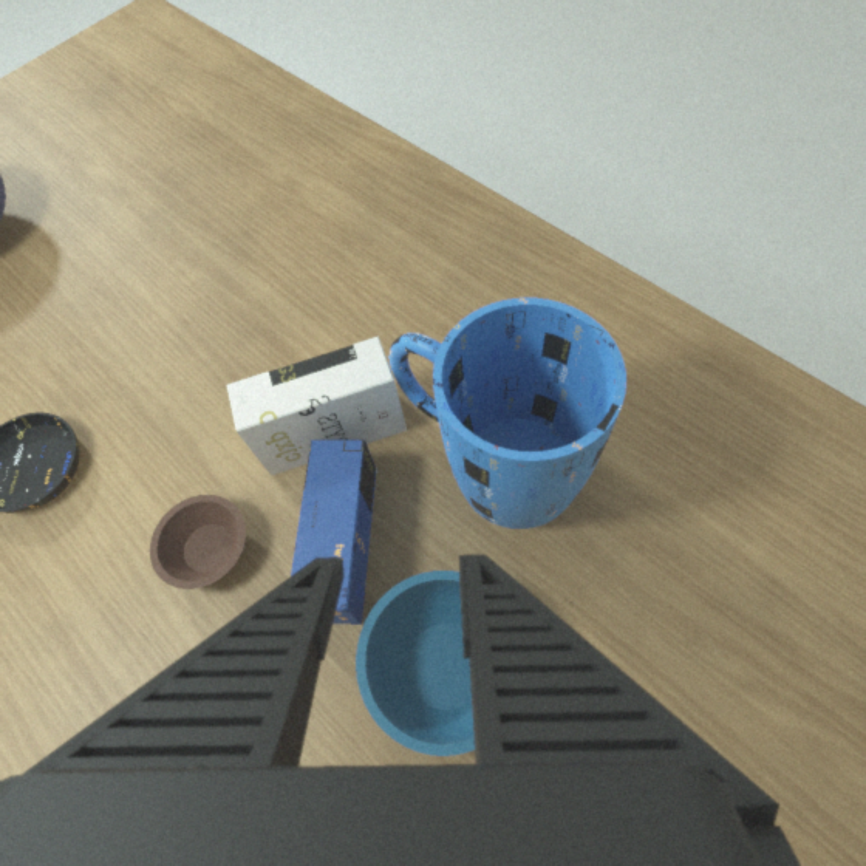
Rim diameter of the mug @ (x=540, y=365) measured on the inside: 7.4 cm
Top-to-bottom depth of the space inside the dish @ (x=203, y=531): 1.4 cm
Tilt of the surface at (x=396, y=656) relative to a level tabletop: 44 deg
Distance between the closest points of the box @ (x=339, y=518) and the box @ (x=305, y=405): 0.7 cm
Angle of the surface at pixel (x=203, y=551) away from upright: 90 deg
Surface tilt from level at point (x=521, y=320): 90 deg
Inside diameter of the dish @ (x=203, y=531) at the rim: 4.5 cm
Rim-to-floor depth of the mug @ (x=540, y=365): 9.8 cm
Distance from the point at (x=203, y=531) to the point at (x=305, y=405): 10.2 cm
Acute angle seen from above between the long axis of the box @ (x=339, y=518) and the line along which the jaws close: 87 deg
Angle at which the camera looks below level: 63 deg
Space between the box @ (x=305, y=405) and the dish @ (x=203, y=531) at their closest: 2.7 cm
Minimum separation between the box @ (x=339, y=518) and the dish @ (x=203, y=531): 3.6 cm
